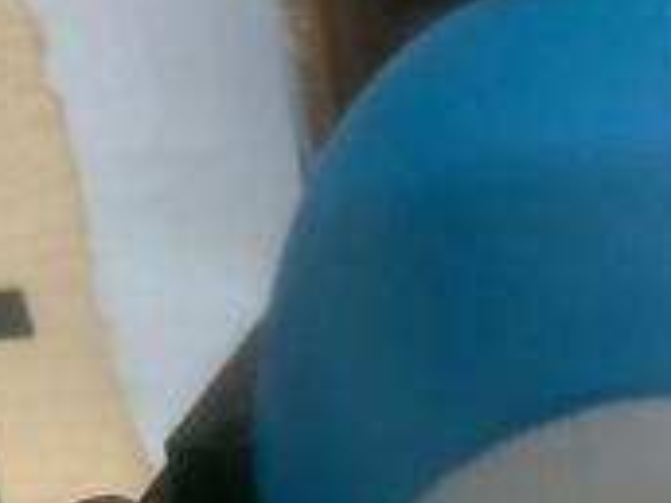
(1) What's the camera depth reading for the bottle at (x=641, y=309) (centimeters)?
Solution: 7.3 centimetres
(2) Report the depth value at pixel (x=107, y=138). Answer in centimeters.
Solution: 33.9 centimetres
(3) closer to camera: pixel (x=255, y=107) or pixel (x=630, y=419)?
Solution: pixel (x=630, y=419)
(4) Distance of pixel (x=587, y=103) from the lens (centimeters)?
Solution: 8.0 centimetres
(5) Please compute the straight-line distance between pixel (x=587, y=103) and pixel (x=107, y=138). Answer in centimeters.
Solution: 28.1 centimetres
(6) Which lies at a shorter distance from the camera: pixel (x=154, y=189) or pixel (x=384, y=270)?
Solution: pixel (x=384, y=270)
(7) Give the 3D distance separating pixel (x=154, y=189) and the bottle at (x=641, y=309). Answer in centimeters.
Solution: 28.6 centimetres
